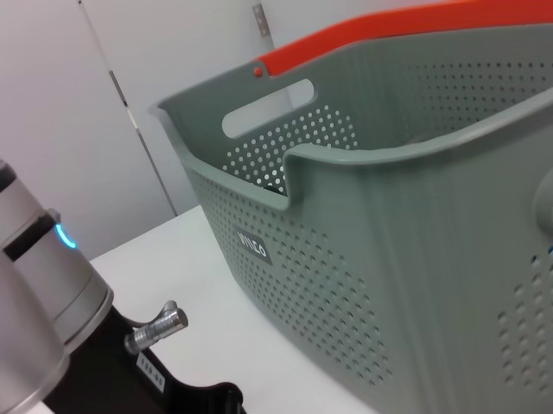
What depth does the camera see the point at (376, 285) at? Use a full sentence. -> From where the picture was taken, the point at (376, 285) is about 24.6 cm away.
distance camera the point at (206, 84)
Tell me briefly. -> The depth of the point at (206, 84) is 49.8 cm.
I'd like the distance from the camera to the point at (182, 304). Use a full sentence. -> Along the camera's viewing axis, the point at (182, 304) is 53.4 cm out.
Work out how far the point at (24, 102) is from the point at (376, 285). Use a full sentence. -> A straight line from the point at (24, 102) to the point at (376, 285) would be 63.5 cm long.
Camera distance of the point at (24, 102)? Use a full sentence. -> The distance from the camera to the point at (24, 102) is 71.3 cm.
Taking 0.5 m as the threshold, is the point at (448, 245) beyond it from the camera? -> Nope.
